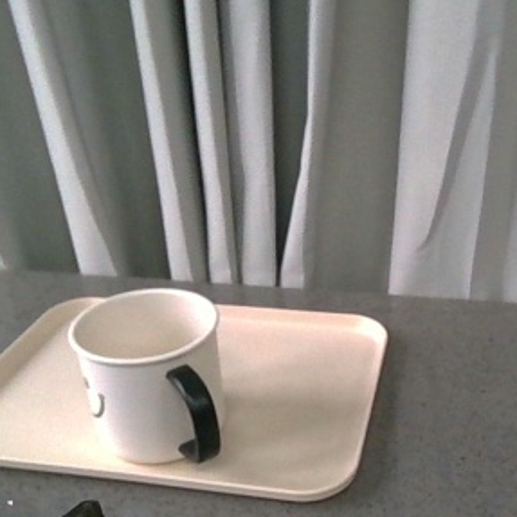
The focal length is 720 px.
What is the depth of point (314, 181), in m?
0.63
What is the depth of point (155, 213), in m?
0.71
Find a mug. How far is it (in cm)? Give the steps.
Pixel: (157, 415)
Edges: (86, 381), (219, 372)
Apparent size = √((219 - 86)² + (381 - 372)²) = 133 px
Actual size ≈ 8.2 cm
Distance from the camera = focal length × actual size / apparent size = 720 × 8.2 / 133 = 44.4 cm
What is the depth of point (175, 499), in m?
0.45
